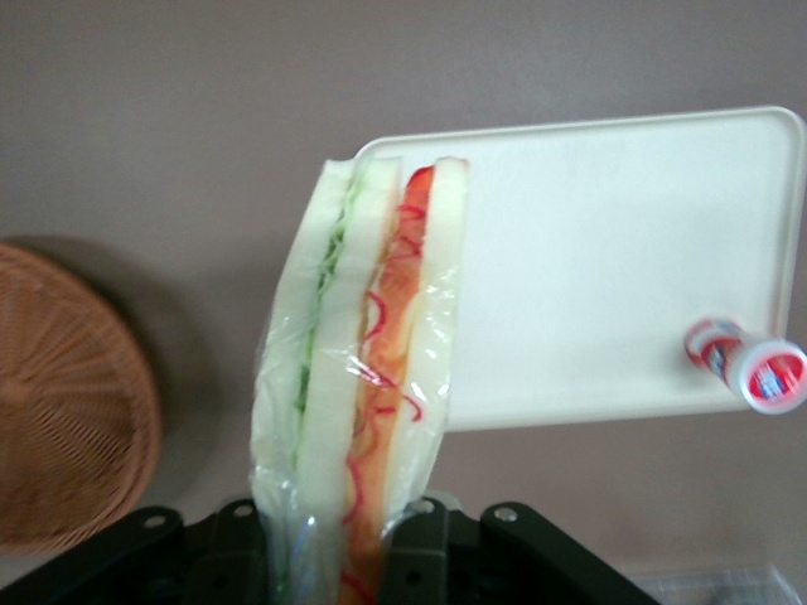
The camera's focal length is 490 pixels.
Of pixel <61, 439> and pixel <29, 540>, pixel <61, 439> is lower.
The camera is 17.0 inches above the tabletop.
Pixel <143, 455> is 2.1 inches above the tabletop.
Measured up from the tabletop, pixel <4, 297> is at 0.7 inches.
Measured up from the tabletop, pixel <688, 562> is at 0.0 inches.
